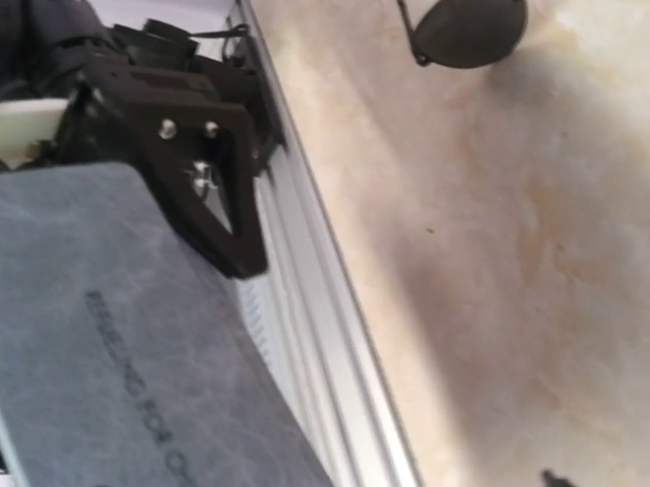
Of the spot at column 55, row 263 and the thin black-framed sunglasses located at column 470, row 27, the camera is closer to the spot at column 55, row 263.
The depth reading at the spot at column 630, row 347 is 17.2 cm.
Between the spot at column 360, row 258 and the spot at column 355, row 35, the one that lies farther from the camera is the spot at column 355, row 35.
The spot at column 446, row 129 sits 27.5 cm from the camera.
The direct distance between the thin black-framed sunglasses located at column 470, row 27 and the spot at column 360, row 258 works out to 15.4 cm.
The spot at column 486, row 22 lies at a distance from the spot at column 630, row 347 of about 15.3 cm.
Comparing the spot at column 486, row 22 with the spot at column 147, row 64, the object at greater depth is the spot at column 147, row 64.
